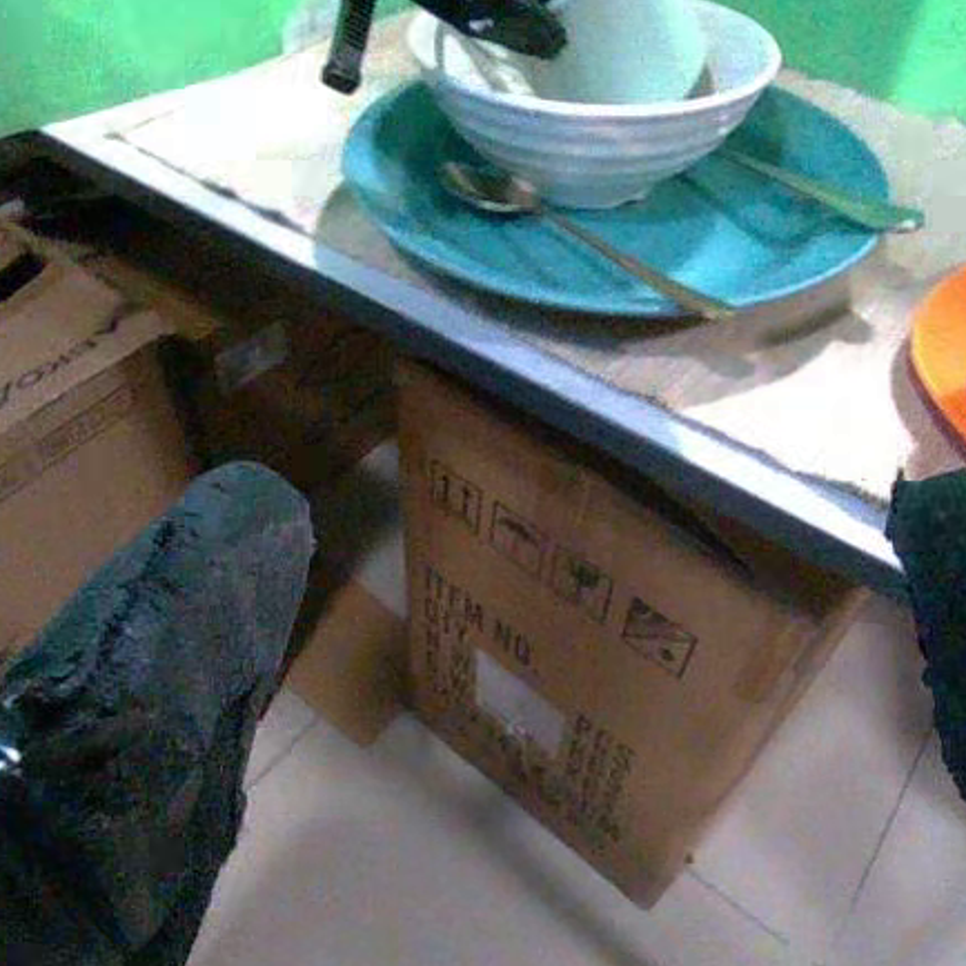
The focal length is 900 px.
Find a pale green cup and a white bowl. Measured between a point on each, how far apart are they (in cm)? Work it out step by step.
Pale green cup: at (637, 50), depth ≈ 33.6 cm
White bowl: at (588, 154), depth ≈ 33.7 cm
Difference across the image ≈ 4.3 cm
Depth difference = 33.7 - 33.6 = 0.1 cm
Total distance = √(difference across the image² + depth difference²) = √(4.3² + 0.1²) = 4.3 cm
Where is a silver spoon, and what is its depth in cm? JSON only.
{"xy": [499, 194], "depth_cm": 37.9}
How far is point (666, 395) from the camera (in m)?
0.32
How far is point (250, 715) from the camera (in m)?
0.08
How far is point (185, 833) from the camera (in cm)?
6.9
